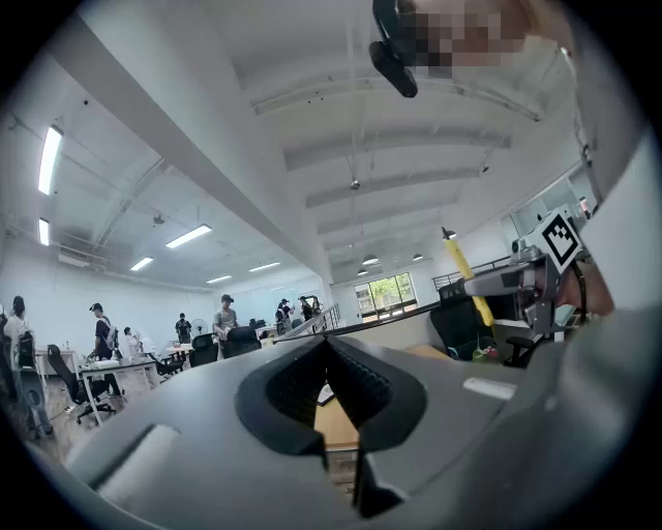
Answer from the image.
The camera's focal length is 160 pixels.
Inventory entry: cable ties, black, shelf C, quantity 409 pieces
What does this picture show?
A fisheye view from a gripper looks out over a large white room with desks, office chairs and several people in the background.
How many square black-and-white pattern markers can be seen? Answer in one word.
One
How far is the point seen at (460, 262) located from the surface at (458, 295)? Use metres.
around 1.13 m
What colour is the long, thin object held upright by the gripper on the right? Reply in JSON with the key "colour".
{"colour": "yellow"}
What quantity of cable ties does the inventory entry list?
409 pieces
